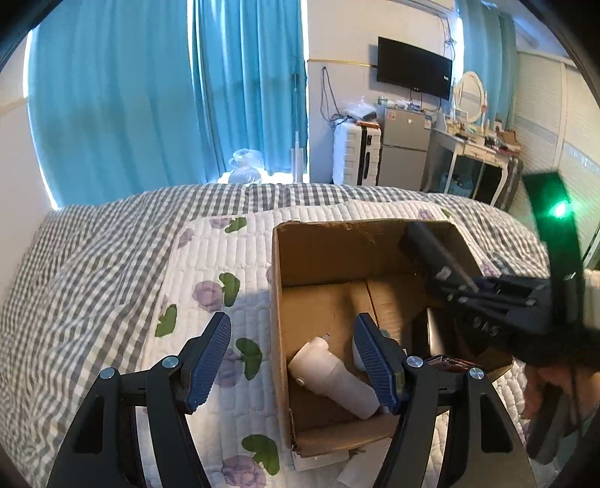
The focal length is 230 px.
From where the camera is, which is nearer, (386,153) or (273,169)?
(386,153)

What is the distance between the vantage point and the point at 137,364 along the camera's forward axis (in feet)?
0.606

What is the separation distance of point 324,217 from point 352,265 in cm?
13.5

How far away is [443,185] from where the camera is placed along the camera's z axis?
159.2 centimetres

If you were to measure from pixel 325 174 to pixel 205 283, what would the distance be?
75.45 inches

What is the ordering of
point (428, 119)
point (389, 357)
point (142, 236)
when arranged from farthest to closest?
point (428, 119)
point (142, 236)
point (389, 357)

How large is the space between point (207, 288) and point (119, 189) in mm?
991

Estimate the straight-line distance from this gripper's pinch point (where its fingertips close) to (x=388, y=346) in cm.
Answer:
6.2

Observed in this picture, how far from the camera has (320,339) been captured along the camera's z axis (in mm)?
212

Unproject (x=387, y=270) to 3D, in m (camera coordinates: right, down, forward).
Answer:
(0.127, 0.018, 0.287)

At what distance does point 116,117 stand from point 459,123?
237.0 cm

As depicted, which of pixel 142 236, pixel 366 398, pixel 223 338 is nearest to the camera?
pixel 223 338

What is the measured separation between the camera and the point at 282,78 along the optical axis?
4.868 ft

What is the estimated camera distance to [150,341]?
0.209 meters

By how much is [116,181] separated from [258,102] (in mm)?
1356

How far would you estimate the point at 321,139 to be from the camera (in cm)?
177.2

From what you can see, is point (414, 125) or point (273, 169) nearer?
point (414, 125)

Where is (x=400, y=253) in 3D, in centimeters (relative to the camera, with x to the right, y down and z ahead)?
(13.3, -0.5, 25.9)

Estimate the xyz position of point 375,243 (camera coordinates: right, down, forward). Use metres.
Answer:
(0.091, -0.015, 0.240)

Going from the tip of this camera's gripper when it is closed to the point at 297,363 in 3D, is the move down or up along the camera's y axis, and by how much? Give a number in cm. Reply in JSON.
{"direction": "down", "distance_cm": 6.2}

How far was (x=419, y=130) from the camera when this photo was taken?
1.312 meters

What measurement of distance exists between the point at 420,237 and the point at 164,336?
11.42 inches

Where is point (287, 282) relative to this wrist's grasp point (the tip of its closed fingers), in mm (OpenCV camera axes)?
(-4, -5, 142)

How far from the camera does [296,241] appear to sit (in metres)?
0.219

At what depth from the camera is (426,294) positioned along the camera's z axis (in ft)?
0.911

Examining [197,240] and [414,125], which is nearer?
[197,240]

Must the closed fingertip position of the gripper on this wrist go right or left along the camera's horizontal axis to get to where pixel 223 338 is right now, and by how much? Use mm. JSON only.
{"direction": "left", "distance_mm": 31}
